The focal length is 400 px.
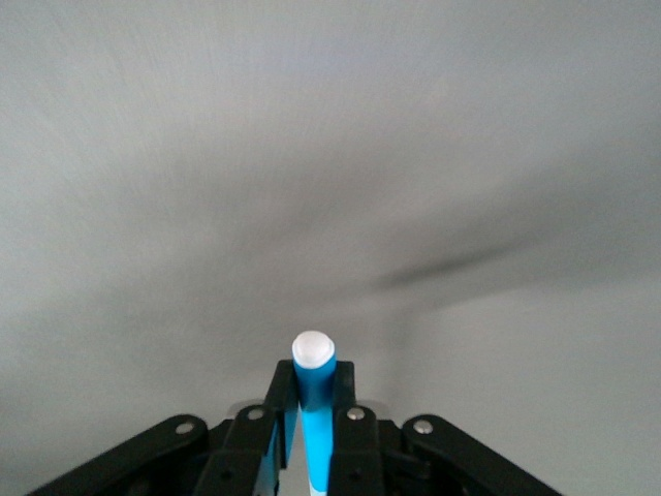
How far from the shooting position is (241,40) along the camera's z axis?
158 mm

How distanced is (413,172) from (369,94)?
0.039 metres

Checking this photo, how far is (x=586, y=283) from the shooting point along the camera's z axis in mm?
199

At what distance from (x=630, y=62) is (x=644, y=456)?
0.807ft

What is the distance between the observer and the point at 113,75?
0.168m

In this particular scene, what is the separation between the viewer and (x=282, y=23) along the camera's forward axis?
15.4 cm

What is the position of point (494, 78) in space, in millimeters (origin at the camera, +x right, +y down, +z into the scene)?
(64, -68, 158)

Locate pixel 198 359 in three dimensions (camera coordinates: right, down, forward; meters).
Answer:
(-0.082, 0.067, 0.244)

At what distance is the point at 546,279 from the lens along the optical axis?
0.657 ft

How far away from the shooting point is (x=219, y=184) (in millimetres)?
188

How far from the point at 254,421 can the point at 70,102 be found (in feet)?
0.523

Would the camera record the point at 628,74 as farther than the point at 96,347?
No

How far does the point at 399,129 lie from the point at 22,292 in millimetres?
229

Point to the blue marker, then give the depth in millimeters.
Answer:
(315, 405), 150 millimeters

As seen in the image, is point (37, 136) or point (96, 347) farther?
point (96, 347)

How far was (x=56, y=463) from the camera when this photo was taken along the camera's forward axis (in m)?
0.307

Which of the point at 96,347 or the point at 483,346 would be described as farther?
the point at 96,347

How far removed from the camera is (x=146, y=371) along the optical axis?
252mm
